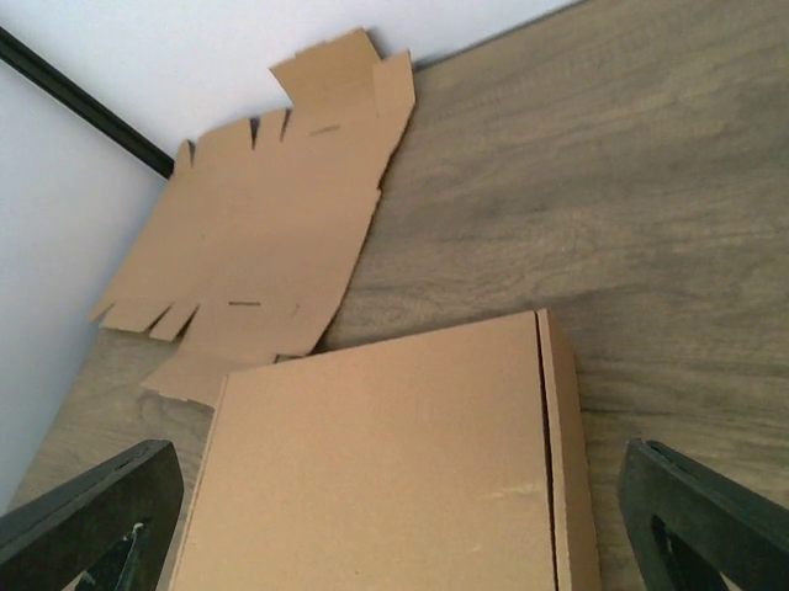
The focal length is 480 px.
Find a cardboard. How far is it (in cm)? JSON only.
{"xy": [244, 253], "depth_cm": 59.0}
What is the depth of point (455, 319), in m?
0.367
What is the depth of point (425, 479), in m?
0.249
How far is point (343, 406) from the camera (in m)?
0.305
